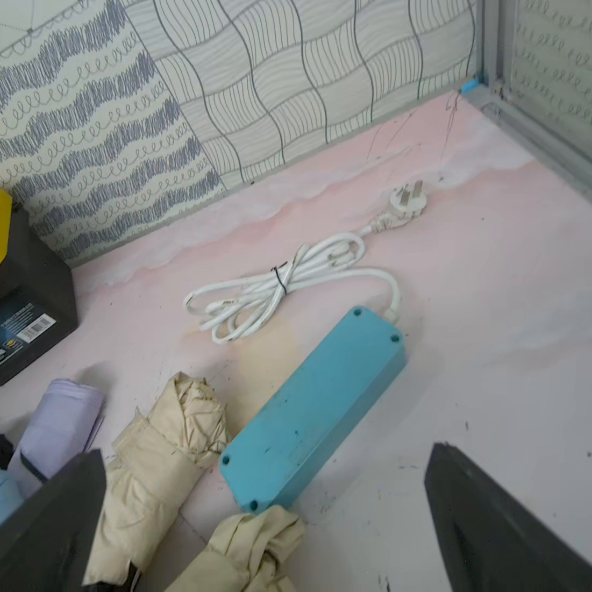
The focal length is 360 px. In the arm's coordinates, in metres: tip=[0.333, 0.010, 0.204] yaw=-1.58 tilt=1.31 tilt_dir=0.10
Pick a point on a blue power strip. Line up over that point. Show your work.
Blue power strip: at (313, 409)
Where the gripper would land: (378, 590)
Offset right in the image: about -0.019 m
Offset up in the image: about 0.089 m
Image right, in the arm's axes = (cos(yaw), sin(yaw)) = (cos(-1.58), sin(-1.58)) = (-0.009, -1.000)
Image up, in the arm's axes = (-sin(yaw), cos(yaw)) = (1.000, -0.009)
Move = offset right * image right + offset up * image up = -0.019 * (-0.009, -1.000) + 0.089 * (1.000, -0.009) = (0.089, 0.018) m
New position = tip + move = (0.333, 0.010) + (0.089, 0.018) = (0.422, 0.028) m
Distance to move = sqrt(0.089^2 + 0.018^2) = 0.091 m
Lined up already (within 0.02 m)? 0.091 >= 0.02, so no
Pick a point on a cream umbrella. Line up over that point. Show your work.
Cream umbrella: at (157, 466)
Where the gripper would land: (378, 590)
Offset right in the image: about -0.134 m
Offset up in the image: about 0.062 m
Image right, in the arm's axes = (cos(yaw), sin(yaw)) = (cos(-1.58), sin(-1.58)) = (-0.009, -1.000)
Image up, in the arm's axes = (-sin(yaw), cos(yaw)) = (1.000, -0.009)
Move = offset right * image right + offset up * image up = -0.134 * (-0.009, -1.000) + 0.062 * (1.000, -0.009) = (0.063, 0.133) m
New position = tip + move = (0.333, 0.010) + (0.063, 0.133) = (0.396, 0.143) m
Distance to move = sqrt(0.063^2 + 0.133^2) = 0.147 m
Lined up already (within 0.02 m)? 0.147 >= 0.02, so no
